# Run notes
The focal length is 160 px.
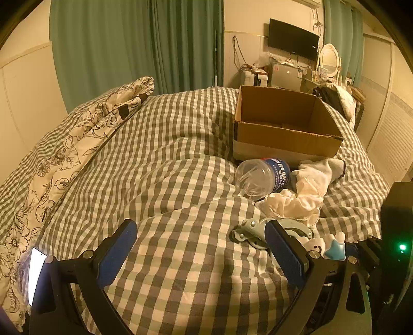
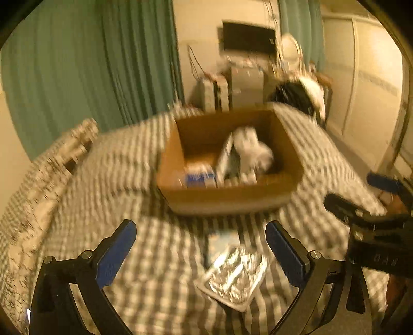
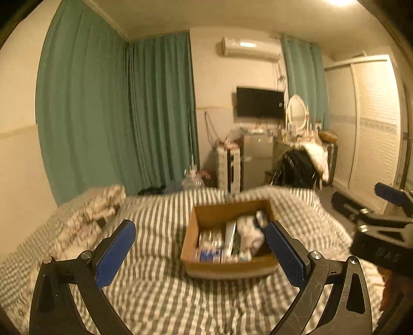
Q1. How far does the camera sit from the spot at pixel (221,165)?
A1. 70.0 inches

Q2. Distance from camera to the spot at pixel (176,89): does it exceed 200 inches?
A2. Nope

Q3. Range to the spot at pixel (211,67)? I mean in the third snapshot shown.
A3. 70.0 inches

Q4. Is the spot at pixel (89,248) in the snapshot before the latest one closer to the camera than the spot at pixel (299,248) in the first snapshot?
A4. Nope

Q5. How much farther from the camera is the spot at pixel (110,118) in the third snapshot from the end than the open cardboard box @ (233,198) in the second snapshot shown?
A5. 5.9 inches

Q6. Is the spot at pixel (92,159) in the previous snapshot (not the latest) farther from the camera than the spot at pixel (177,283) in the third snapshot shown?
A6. Yep

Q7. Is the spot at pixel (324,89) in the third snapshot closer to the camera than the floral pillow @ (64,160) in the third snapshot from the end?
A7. Nope

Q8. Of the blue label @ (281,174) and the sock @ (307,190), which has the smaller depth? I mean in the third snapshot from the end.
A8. The sock

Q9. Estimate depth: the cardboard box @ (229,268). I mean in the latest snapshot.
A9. 10.9 inches

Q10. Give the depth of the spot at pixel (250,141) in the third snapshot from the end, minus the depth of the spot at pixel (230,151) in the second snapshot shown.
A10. -3.2 inches

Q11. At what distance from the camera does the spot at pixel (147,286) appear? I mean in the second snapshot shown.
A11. 5.5 inches

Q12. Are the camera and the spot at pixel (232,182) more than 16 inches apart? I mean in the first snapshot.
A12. Nope

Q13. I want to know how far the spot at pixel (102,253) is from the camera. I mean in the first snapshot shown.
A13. 2.5 inches

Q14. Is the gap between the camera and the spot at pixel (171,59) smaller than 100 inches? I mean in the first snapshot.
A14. Yep

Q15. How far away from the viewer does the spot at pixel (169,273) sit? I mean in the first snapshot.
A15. 4.4 inches

